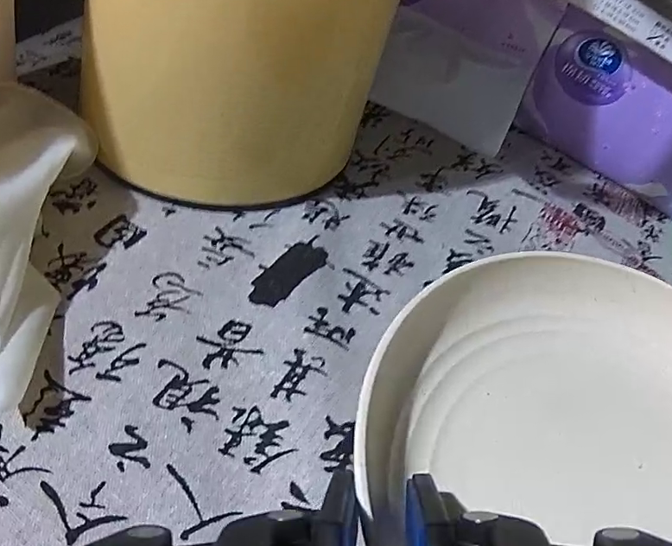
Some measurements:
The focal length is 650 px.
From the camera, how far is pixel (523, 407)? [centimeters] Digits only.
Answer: 20.2
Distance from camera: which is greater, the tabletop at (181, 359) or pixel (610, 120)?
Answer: pixel (610, 120)
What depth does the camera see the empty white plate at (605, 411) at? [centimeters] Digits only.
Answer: 20.9
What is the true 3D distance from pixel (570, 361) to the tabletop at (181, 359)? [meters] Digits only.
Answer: 0.139
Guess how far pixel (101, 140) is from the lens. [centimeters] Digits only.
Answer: 27.5
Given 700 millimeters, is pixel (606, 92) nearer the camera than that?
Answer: yes
